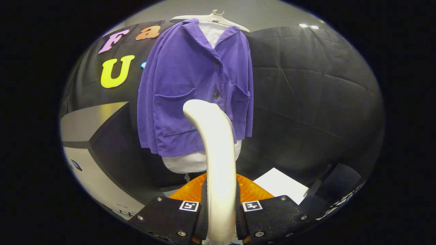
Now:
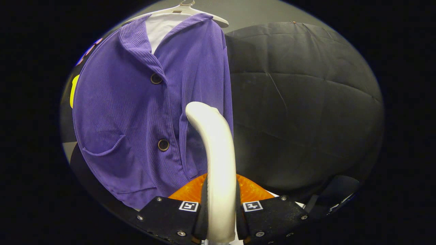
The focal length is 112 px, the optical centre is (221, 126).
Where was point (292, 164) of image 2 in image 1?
[298, 141]
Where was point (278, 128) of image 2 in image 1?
[287, 109]
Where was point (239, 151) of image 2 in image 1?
[255, 130]
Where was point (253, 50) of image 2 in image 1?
[269, 51]
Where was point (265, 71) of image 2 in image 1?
[277, 66]
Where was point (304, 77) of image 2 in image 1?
[306, 71]
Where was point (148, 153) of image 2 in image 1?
[210, 94]
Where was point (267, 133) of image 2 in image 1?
[278, 113]
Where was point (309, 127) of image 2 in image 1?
[310, 109]
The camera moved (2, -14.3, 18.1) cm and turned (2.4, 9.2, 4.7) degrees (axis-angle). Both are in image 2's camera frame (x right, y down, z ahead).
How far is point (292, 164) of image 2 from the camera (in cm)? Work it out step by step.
Match in image 1: (298, 141)
Lens distortion: too large to triangulate
Depth ≈ 50.7 cm
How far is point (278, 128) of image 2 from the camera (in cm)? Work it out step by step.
Match in image 1: (287, 109)
Lens distortion: too large to triangulate
Depth ≈ 53.8 cm
